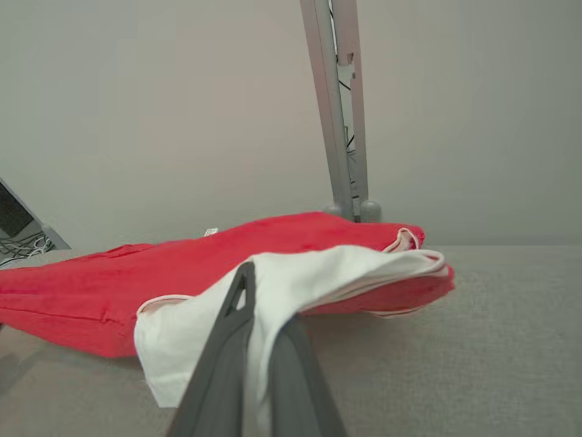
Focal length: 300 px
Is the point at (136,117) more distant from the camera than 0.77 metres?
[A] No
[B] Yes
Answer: A
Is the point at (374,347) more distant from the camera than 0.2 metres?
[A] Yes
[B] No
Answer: A
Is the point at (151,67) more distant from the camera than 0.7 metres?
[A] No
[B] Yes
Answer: A
